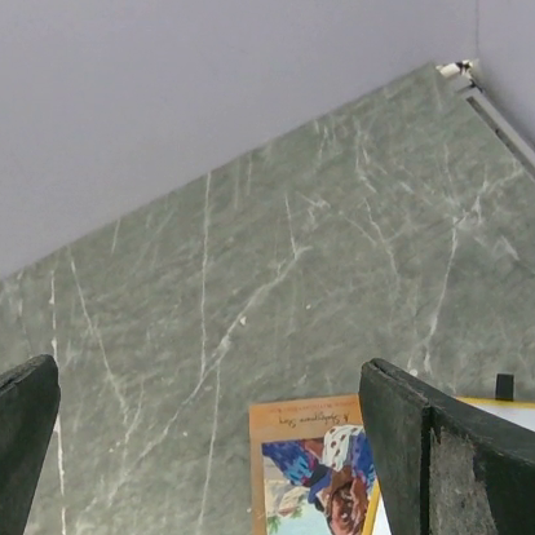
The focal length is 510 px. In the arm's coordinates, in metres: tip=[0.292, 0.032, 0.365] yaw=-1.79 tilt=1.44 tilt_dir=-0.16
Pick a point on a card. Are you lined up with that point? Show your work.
Card: pixel (312, 459)
Spot straight below the gripper: (395, 525)
Error right in the picture: about -0.064 m
Error up in the picture: about 0.059 m
Picture right, in the arm's axes = (cos(yaw), sin(yaw)) = (cos(-1.79), sin(-1.79)) = (-0.217, -0.976)
Picture up, in the arm's axes = (-sin(yaw), cos(yaw)) = (0.976, -0.217)
Move = error right * picture right + error up * picture up = -0.064 * (-0.217, -0.976) + 0.059 * (0.976, -0.217) = (0.071, 0.050) m
Target = tip + move = (0.292, 0.032) + (0.071, 0.050) = (0.363, 0.082) m
Length of the move = sqrt(0.071^2 + 0.050^2) = 0.087 m
Lined up (within 0.02 m)? 0.087 >= 0.02, so no
